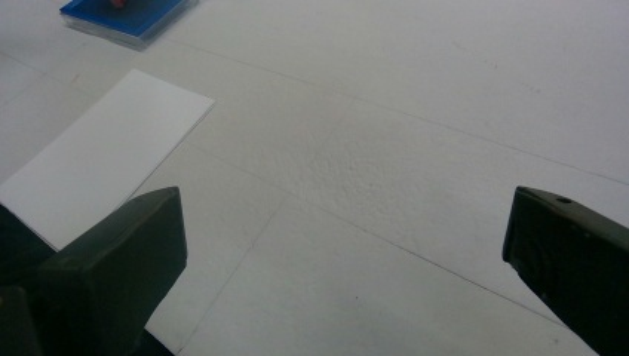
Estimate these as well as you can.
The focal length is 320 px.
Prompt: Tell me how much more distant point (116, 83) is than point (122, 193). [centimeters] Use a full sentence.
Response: Measured from the camera, point (116, 83) sits behind point (122, 193) by 6.9cm.

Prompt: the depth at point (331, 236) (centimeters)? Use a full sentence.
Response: By my estimate, point (331, 236) is 18.9cm from the camera.

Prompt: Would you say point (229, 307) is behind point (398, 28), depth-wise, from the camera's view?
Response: No.

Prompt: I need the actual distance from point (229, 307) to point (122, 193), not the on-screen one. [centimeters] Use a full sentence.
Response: The Euclidean distance from point (229, 307) to point (122, 193) measures 11.8cm.

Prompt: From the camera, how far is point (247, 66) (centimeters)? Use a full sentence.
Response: Point (247, 66) appears at a camera distance of 28.3cm.

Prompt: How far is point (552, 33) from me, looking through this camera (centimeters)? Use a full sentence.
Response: Point (552, 33) sits 25.2cm from the camera.

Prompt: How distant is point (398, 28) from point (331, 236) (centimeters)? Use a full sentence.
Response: distance from point (331, 236) to point (398, 28) is roughly 19.9cm

